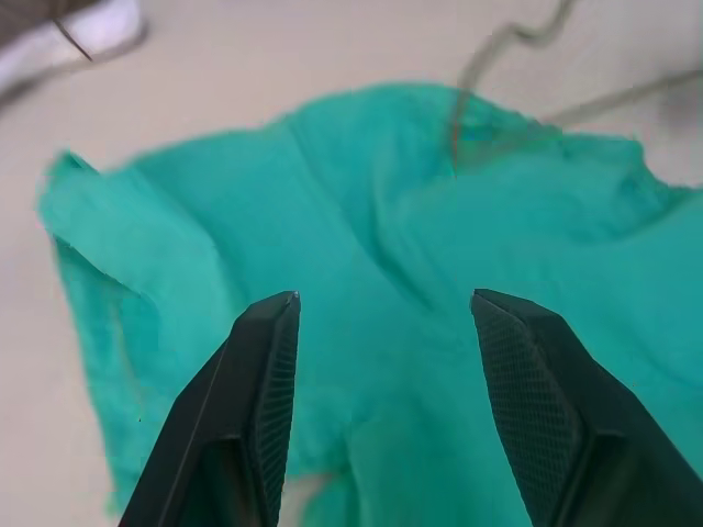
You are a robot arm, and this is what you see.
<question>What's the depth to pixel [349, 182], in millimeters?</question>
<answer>256</answer>
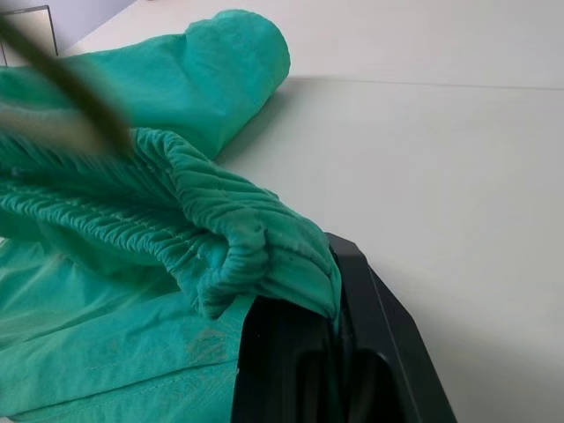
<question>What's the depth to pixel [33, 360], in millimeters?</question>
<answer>144</answer>
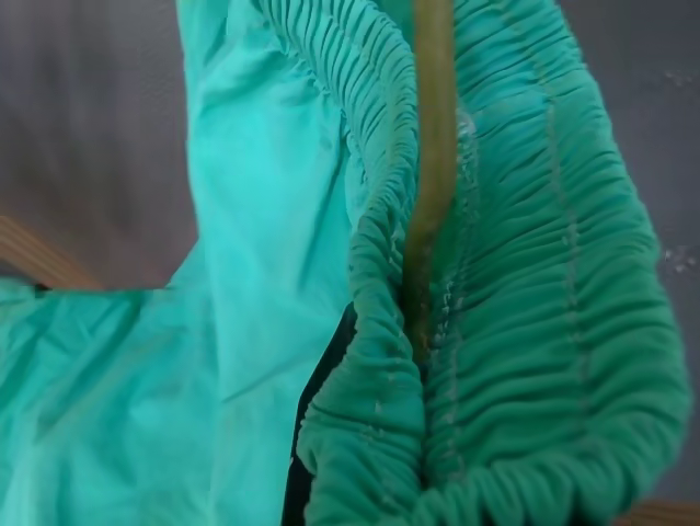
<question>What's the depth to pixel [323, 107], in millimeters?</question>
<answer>138</answer>
